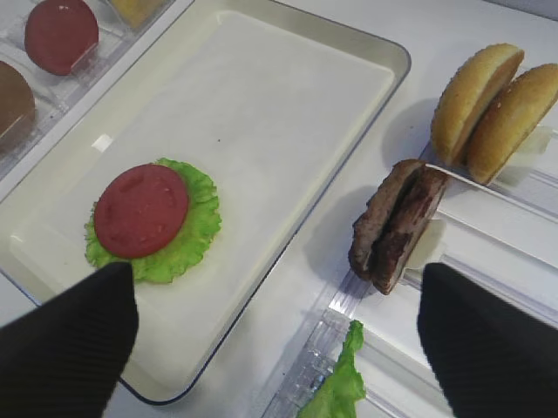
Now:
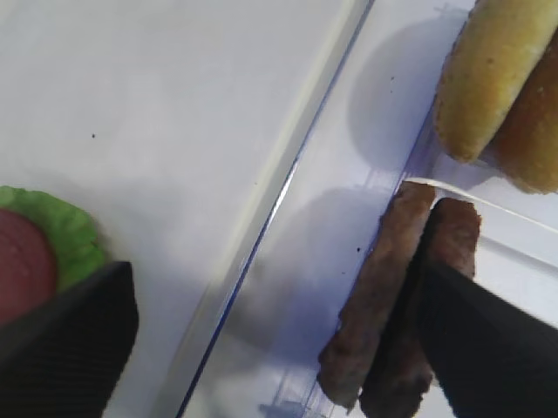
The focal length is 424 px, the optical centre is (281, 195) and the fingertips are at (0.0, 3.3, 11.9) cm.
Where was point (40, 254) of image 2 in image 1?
[183, 195]
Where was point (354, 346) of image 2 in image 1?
[373, 215]
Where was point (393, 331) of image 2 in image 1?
[394, 211]
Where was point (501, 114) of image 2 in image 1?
[462, 122]
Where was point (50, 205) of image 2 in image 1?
[190, 171]
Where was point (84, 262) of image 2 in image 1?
[206, 204]
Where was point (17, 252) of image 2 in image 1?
[169, 191]
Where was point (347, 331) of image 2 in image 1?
[370, 209]
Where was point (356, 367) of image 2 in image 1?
[373, 226]
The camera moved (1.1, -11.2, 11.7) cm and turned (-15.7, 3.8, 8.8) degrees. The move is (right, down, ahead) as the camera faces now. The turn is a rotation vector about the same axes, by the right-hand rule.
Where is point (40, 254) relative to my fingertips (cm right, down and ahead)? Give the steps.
In image 1: (183, 195)
Lens distortion: small
Without the rotation = (183, 195) rotated by (15.7, -3.8, -8.8) degrees = (141, 94)
Parallax in y = 94 - 254 = -160 px
Pixels from centre = 94 - 195 = -101 px
Depth = (focal length * move down - pixels from centre * move ahead) / parallax = (424 * (-11.2) - (-101) * 11.7) / (-160) = (-4748.8 - (-1181.7)) / (-160) = -3567.1 / (-160) = 22.3 cm
Right of the camera ≈ -12.5 cm
Down from the camera ≈ 3.1 cm
Offset = (right, down, depth) - fingertips = (-12.5, 3.1, 22.3) - (0.0, 3.3, 11.9) = (-12.5, -0.2, 10.4) cm
Would the fingertips close on that exact spot? no
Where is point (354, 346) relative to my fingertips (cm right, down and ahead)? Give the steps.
In image 1: (373, 215)
Lens distortion: small
Without the rotation = (373, 215) rotated by (15.7, -3.8, -8.8) degrees = (339, 85)
Parallax in y = 85 - 346 = -261 px
Pixels from centre = 85 - 195 = -110 px
Depth = (focal length * move down - pixels from centre * move ahead) / parallax = (424 * (-11.2) - (-110) * 11.7) / (-261) = (-4748.8 - (-1287)) / (-261) = -3461.8 / (-261) = 13.3 cm
Right of the camera = (x - centre x) * depth / focal length = (354 - 281) * 13.3 / 424 = 2.3 cm
Down from the camera = (y - centre y) * depth / focal length = (346 - 195) * 13.3 / 424 = 4.7 cm
Offset = (right, down, depth) - fingertips = (2.3, 4.7, 13.3) - (0.0, 3.3, 11.9) = (2.3, 1.4, 1.4) cm
Would the fingertips close on that exact spot? maybe
